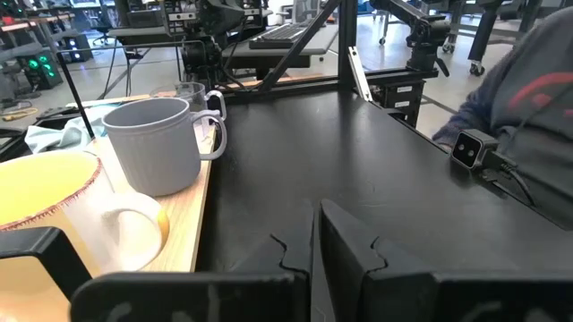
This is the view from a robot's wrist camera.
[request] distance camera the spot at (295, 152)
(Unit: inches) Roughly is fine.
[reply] 19 inches
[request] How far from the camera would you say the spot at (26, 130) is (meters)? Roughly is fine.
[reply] 0.57 meters
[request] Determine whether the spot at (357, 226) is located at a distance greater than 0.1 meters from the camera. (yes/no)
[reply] no
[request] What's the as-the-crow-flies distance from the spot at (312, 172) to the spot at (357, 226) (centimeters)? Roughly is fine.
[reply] 35 centimeters
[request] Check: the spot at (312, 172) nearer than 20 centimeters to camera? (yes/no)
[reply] no
